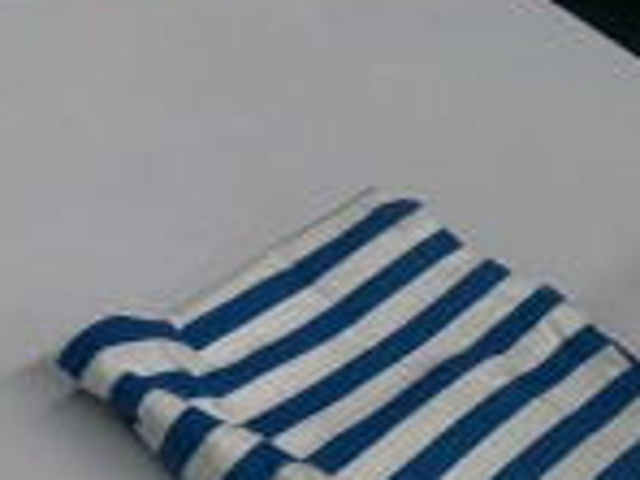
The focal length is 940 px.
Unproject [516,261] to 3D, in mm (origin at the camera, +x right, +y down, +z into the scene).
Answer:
(74, 9, 378)

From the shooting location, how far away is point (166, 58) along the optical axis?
39.5 centimetres

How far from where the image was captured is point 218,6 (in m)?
0.438

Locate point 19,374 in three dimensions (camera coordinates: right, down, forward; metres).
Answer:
(-0.085, 0.038, 0.255)

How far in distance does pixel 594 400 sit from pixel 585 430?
13 mm

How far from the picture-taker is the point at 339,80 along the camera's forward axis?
428 millimetres

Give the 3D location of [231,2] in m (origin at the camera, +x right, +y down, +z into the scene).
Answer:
(-0.043, -0.110, 0.446)

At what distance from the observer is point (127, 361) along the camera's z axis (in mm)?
241

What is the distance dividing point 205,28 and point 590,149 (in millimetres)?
186

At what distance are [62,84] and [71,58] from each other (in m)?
0.019

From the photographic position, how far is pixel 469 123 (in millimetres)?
440

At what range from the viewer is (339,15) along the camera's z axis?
472mm

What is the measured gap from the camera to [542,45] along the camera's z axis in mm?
523

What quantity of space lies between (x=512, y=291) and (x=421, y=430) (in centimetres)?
6.5

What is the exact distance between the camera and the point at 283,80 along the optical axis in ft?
1.354

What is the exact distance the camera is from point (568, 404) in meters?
0.298

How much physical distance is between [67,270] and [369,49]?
219 mm

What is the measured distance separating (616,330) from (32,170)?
0.223m
